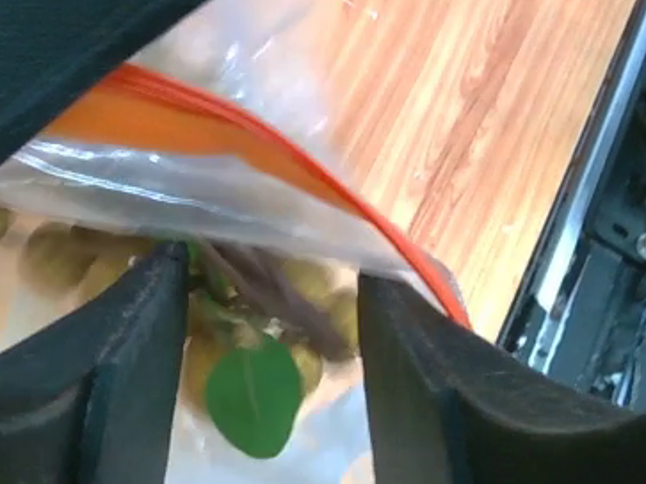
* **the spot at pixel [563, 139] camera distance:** 16.7 inches.
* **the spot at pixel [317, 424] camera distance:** 13.4 inches.
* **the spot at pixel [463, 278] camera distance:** 15.0 inches.
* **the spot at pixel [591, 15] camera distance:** 18.1 inches.
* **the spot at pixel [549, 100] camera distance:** 16.9 inches.
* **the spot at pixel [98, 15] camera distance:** 2.8 inches.
